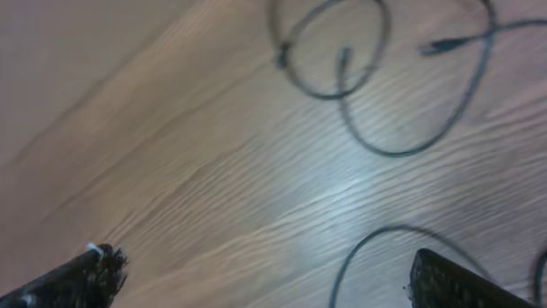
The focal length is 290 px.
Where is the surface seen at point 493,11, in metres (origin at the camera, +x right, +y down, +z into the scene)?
(0.245, -0.159, 0.327)

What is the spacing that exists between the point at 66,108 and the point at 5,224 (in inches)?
12.15

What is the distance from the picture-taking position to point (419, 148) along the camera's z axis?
344 millimetres

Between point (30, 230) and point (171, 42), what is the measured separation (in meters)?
0.49

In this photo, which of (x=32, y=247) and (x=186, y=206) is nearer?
(x=186, y=206)

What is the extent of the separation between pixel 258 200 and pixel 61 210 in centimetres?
42.9

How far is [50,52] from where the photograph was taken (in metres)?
0.46

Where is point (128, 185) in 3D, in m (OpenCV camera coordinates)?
(-0.254, 0.055, 0.508)

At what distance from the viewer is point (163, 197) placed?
47.8 cm

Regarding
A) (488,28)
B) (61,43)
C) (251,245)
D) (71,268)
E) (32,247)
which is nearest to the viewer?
(71,268)

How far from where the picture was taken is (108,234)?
518mm

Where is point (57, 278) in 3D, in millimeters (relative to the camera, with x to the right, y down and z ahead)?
(-51, 30, 69)

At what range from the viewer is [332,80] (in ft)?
1.28

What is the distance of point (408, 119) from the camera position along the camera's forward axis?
0.35 metres

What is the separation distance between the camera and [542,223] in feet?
0.97

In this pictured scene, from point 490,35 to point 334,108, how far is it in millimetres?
186

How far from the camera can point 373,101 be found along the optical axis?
367 mm

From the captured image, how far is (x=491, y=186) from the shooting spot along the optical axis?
31.5cm

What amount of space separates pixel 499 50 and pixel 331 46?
0.19 m

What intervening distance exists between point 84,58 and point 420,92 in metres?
0.52

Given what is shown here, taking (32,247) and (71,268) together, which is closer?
(71,268)

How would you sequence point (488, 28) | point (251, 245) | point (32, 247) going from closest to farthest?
point (488, 28)
point (251, 245)
point (32, 247)

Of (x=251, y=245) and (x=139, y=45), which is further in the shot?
(x=139, y=45)
